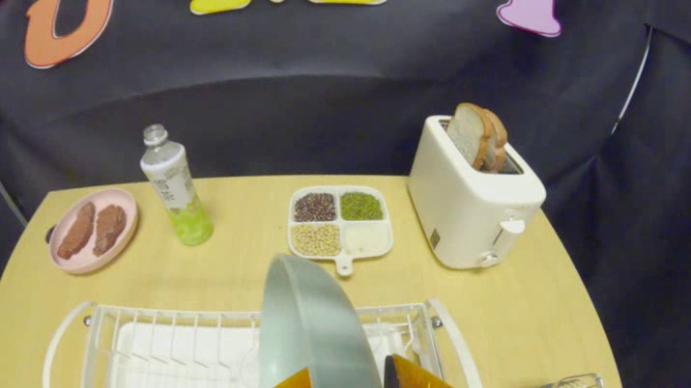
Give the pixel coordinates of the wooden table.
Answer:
[202, 275]

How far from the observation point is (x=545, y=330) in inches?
13.96

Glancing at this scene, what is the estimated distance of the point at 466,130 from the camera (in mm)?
436

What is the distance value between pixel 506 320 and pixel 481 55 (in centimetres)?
59.6

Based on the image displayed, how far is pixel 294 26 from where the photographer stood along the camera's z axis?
19.70 inches

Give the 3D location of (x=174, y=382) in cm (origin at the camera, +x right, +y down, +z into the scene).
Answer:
(-21.7, 24.9, 26.6)

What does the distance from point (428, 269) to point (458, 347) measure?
214 mm

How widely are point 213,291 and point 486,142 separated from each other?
460 mm

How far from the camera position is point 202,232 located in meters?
0.463

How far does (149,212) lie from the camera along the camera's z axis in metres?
0.531

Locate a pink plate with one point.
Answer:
(94, 230)

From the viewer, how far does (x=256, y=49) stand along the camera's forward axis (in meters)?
0.520

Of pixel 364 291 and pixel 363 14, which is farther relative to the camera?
pixel 363 14

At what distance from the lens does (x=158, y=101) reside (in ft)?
1.775

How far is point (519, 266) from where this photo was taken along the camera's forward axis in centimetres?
45.9

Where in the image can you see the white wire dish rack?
(162,367)

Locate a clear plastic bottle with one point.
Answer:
[175,186]

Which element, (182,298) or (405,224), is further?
(405,224)

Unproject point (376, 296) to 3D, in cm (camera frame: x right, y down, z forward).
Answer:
(4.2, 16.2, 40.7)

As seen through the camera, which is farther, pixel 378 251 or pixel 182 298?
pixel 378 251

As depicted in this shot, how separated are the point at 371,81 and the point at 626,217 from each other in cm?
79.2

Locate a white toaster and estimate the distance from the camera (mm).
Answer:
(475, 198), 365 mm

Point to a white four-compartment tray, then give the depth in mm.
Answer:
(341,222), 512 mm
